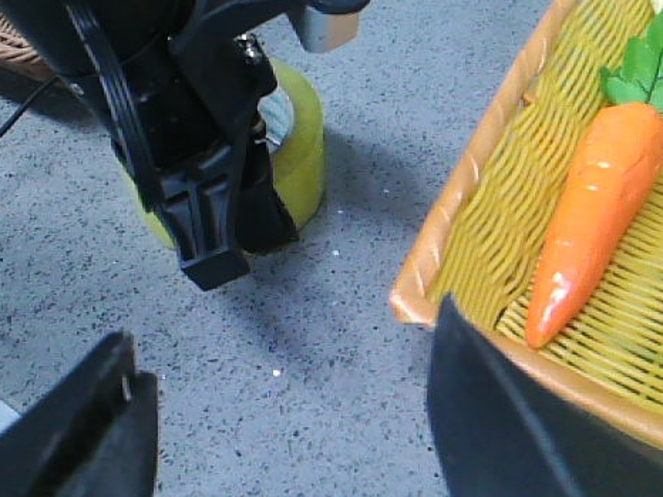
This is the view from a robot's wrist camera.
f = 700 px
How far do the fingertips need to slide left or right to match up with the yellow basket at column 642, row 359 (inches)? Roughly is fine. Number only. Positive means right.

6

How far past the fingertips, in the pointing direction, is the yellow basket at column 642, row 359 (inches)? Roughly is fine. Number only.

6

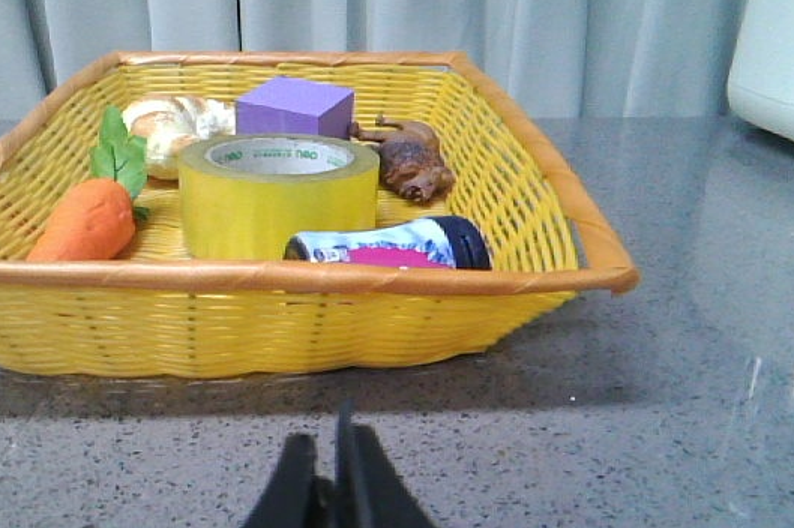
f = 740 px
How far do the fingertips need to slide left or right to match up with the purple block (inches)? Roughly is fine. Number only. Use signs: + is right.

-1

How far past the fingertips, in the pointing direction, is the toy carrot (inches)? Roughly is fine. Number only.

10

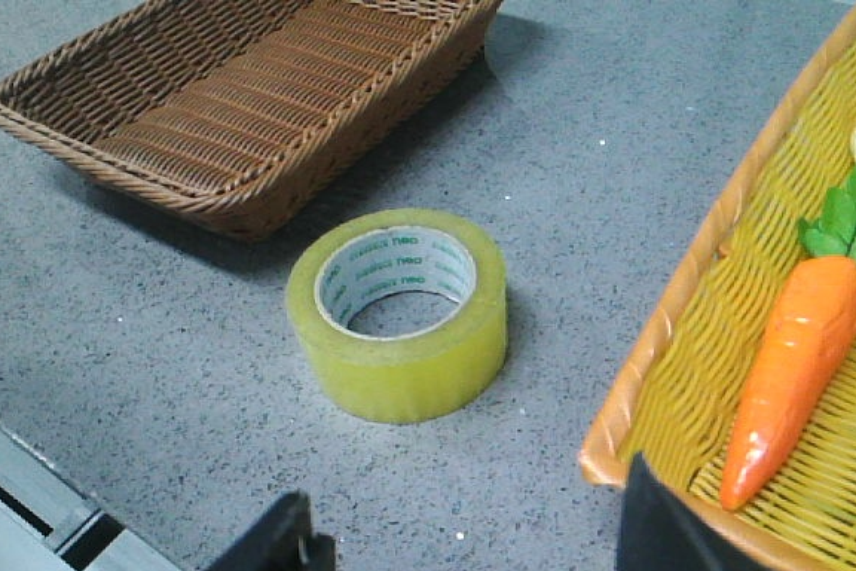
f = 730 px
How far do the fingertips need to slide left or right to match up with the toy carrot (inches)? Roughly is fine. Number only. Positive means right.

6

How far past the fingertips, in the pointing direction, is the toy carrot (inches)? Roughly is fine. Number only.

9

